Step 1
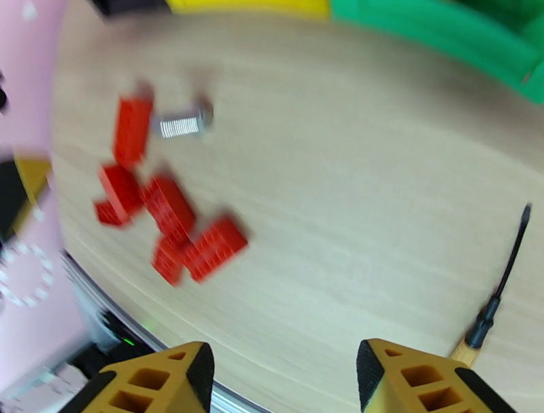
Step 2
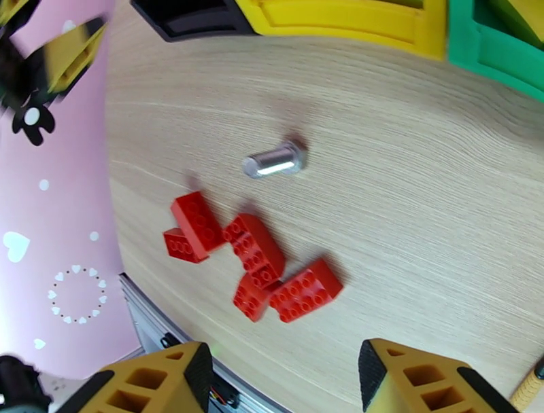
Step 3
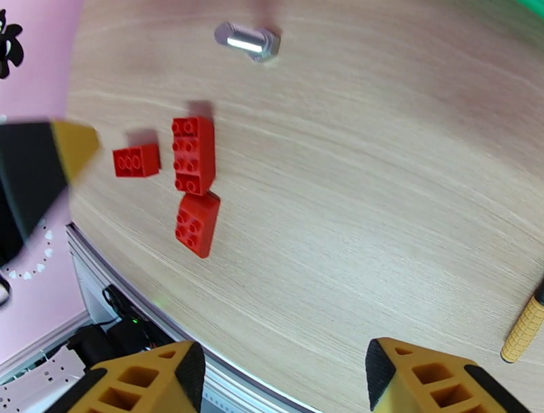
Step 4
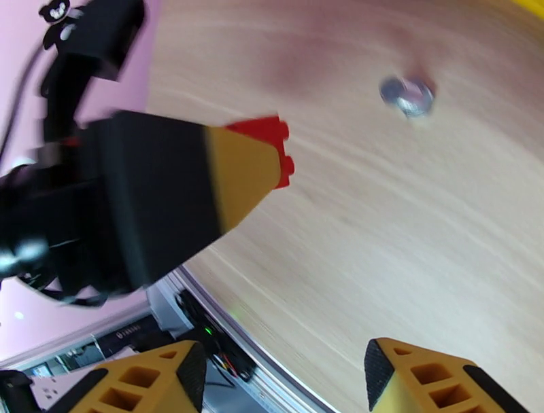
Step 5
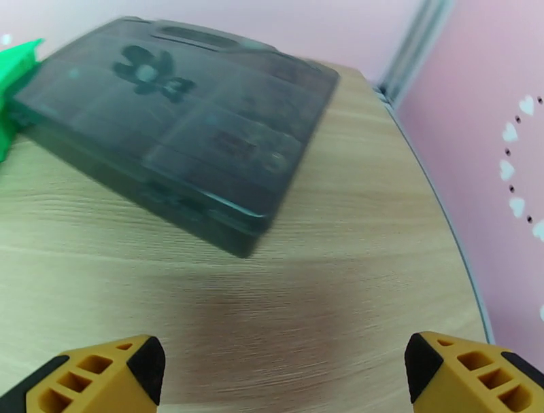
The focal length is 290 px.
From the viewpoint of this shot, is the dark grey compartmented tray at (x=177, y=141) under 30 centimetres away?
Yes.
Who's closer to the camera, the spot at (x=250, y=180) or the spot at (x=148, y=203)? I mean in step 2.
The spot at (x=250, y=180).
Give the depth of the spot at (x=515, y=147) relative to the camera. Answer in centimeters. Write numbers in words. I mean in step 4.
Twelve centimetres.
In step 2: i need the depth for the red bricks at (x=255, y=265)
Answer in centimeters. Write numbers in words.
Twenty-five centimetres.
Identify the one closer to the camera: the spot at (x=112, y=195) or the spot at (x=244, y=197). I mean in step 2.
The spot at (x=244, y=197).
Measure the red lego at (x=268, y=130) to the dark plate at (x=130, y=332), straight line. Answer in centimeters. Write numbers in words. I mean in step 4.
Seventy-five centimetres.
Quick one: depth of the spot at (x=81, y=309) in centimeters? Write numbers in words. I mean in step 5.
Fourteen centimetres.
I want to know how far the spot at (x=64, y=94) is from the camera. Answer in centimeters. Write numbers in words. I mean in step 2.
Fifteen centimetres.
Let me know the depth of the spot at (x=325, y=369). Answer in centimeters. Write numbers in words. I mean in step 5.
Sixteen centimetres.
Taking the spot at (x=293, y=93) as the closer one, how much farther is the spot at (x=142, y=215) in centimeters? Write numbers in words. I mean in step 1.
Twelve centimetres.
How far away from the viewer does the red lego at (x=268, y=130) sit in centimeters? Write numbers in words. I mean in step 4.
Sixteen centimetres.
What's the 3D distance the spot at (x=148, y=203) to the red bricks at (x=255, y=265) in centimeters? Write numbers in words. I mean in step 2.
Twenty-three centimetres.
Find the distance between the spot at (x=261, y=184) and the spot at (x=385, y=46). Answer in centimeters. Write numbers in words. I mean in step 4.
Fourteen centimetres.
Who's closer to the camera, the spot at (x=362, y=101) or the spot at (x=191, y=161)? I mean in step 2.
The spot at (x=362, y=101).
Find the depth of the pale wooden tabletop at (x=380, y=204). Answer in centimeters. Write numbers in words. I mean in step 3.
Eighteen centimetres.
